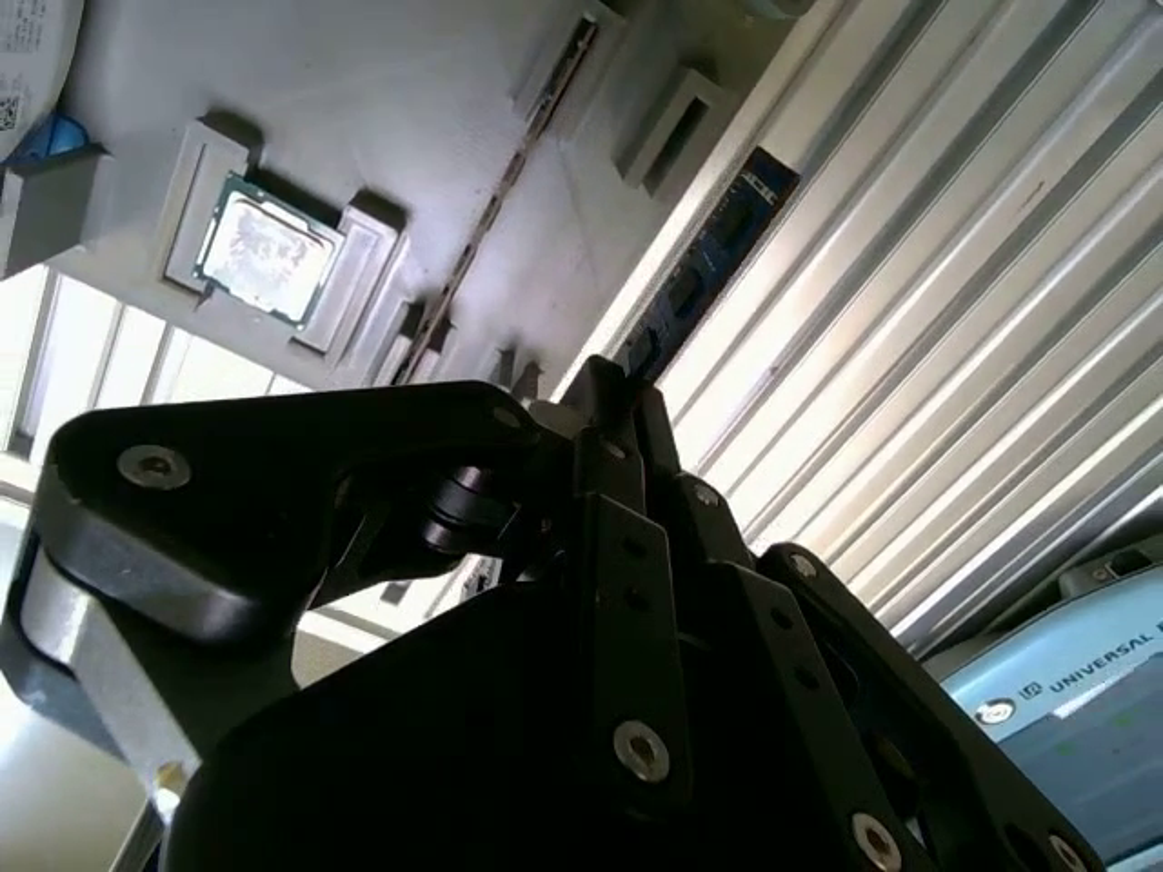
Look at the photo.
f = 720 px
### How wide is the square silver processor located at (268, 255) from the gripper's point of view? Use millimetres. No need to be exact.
36 millimetres

